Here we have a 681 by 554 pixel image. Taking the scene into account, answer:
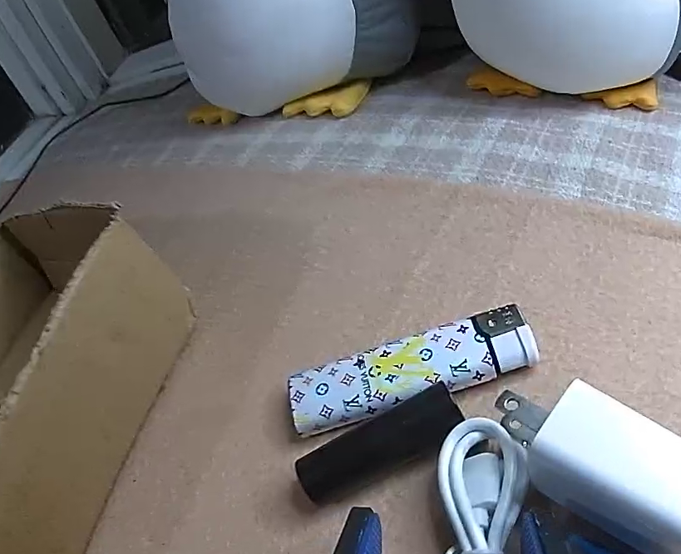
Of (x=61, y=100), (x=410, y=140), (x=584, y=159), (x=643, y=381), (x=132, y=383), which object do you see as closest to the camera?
(x=643, y=381)

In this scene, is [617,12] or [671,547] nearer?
[671,547]

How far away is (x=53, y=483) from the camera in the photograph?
15.3 centimetres

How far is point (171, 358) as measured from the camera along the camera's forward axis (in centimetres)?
20.8

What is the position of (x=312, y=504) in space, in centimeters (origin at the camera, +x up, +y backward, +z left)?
(-7.0, -15.1, 1.1)

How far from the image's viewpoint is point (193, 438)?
0.185 m

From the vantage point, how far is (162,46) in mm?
549

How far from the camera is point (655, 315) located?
149mm

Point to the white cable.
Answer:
[480, 526]

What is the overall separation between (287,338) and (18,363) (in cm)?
19.0

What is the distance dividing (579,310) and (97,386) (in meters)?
0.174

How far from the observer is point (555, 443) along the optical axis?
0.102m

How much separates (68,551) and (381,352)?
0.471ft

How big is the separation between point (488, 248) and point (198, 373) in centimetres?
12.7

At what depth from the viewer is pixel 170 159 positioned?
1.178ft

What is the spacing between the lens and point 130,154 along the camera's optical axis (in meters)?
0.404

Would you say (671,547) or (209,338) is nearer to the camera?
(671,547)

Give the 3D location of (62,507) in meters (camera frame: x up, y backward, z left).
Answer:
(-0.076, -0.157, 0.108)
